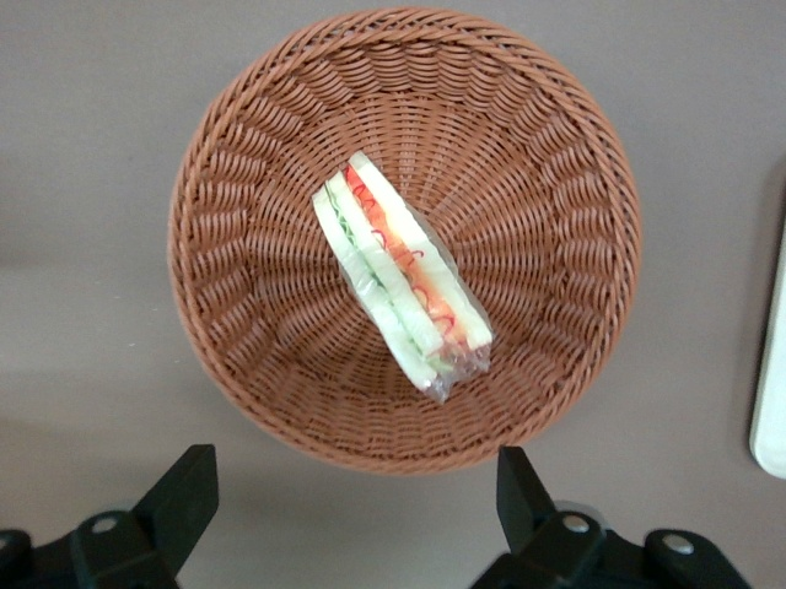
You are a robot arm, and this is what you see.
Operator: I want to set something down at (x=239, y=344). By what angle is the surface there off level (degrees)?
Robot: Approx. 59°.
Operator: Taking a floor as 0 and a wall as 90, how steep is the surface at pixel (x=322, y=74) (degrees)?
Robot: Approx. 63°.
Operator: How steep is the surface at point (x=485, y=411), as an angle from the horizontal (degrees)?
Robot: Approx. 58°.
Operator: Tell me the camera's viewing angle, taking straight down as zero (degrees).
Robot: Approx. 15°.
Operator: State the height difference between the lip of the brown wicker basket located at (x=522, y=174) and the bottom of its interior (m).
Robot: Approx. 0.04m.
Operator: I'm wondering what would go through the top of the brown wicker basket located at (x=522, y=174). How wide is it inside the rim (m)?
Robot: Approx. 0.27m.
